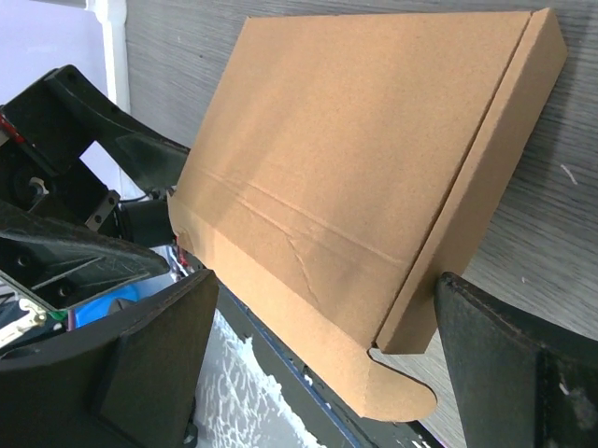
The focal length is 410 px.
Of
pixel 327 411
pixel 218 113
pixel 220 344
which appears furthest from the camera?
pixel 220 344

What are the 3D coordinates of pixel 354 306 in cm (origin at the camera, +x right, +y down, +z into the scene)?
(2.1, 3.1, 15.2)

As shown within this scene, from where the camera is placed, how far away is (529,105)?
5.51 inches

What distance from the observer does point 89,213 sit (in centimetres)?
30.8

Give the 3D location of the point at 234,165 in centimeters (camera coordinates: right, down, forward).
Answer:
(-3.7, -3.4, 23.8)

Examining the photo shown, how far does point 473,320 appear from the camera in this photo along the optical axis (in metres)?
0.10

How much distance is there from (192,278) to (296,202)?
0.07 metres

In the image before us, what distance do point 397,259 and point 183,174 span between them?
0.19 meters

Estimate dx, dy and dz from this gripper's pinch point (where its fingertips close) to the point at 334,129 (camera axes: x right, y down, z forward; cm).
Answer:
(0.8, -6.3, 3.4)

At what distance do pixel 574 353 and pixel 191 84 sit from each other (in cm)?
45.3

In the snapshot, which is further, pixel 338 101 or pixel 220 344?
pixel 220 344

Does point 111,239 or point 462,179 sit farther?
point 111,239

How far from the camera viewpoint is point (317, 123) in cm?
19.3

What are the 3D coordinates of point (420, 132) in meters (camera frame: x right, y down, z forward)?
(0.046, -0.035, 0.149)

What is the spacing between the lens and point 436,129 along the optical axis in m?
0.14

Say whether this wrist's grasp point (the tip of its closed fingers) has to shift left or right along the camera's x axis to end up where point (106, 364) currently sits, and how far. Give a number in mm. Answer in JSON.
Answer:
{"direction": "left", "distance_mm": 45}

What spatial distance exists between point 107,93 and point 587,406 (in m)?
0.77

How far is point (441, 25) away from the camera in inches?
6.04

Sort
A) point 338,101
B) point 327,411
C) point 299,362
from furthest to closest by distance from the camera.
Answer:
1. point 299,362
2. point 327,411
3. point 338,101

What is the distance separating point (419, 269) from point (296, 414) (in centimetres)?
29.3

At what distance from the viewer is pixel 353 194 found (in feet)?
0.54

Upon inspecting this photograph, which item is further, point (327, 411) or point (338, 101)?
point (327, 411)

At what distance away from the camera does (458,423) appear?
22.2 cm

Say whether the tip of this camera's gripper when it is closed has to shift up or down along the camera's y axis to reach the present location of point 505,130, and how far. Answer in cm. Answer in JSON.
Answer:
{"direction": "up", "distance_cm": 5.3}

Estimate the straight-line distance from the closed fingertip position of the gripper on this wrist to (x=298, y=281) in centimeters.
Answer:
3.0

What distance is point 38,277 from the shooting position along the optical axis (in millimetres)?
247

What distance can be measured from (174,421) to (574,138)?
6.71 inches
